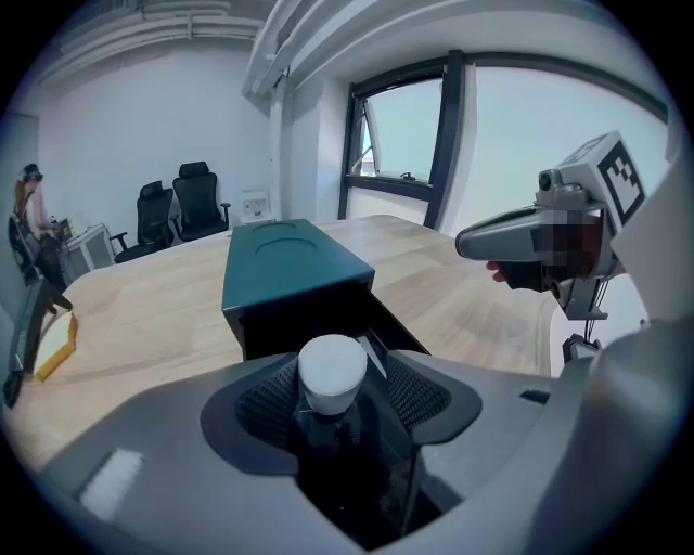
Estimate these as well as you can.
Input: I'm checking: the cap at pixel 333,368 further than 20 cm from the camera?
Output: no
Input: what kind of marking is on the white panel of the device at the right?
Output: a black and white square marker
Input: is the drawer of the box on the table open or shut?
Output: open
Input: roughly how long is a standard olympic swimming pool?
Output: 50 metres
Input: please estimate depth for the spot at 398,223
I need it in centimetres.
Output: 68.9
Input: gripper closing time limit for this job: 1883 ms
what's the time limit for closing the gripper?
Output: 1883 ms
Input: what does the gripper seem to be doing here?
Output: moving an item at the drawer
